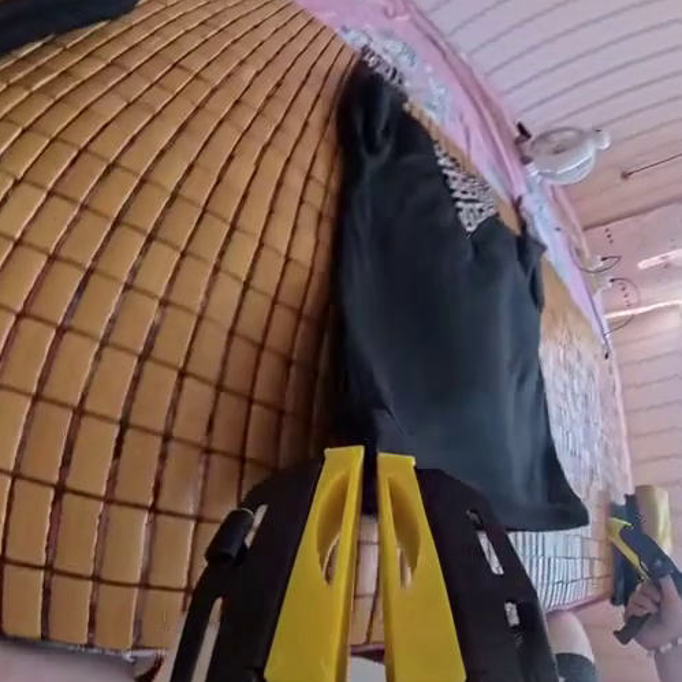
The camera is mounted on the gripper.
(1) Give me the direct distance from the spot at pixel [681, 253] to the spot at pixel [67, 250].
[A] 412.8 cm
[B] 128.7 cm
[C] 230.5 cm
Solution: [C]
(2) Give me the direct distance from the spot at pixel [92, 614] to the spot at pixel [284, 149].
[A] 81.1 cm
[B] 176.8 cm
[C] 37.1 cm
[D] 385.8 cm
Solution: [C]
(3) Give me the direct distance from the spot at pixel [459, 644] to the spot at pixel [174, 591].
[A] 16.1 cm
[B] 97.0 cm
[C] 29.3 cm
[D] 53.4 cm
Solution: [A]
